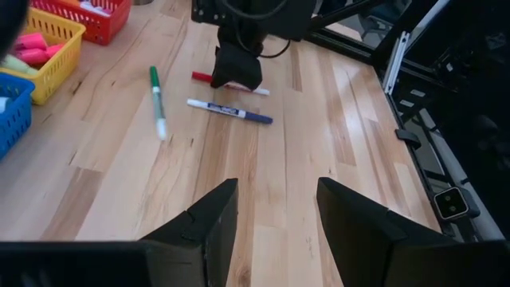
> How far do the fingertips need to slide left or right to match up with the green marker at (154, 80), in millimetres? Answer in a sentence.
Measured left/right from the fingertips, the green marker at (154, 80) sits 163 millimetres to the left.
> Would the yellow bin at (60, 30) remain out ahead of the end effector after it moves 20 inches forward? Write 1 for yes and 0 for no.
0
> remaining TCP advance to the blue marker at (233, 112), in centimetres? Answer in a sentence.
Along the gripper's pointing direction, the blue marker at (233, 112) lies ahead of the fingertips by 29.8 centimetres.
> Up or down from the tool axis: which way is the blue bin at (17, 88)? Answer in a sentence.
In gripper coordinates, the vertical direction toward the blue bin at (17, 88) is up.
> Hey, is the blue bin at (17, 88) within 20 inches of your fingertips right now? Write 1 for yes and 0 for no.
1
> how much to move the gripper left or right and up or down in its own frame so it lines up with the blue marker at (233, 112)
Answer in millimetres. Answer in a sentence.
The alignment correction needed for the blue marker at (233, 112) in gripper coordinates is 48 millimetres to the left and 32 millimetres down.
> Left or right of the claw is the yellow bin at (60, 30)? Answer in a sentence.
Relative to the end effector, the yellow bin at (60, 30) falls on the left.
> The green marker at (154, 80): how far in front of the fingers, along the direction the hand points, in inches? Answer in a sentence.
Measured along the approach axis, the fingertips are short of the green marker at (154, 80) by 11.7 inches.
